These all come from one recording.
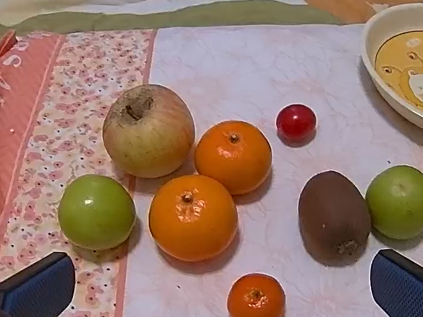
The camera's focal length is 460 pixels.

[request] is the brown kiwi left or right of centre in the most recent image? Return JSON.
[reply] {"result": "right"}
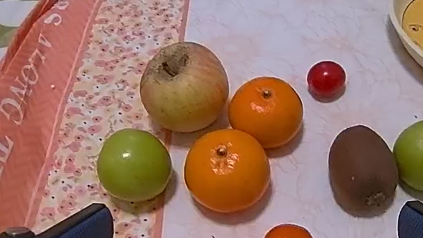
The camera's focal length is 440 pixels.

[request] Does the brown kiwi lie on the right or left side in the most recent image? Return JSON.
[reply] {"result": "right"}
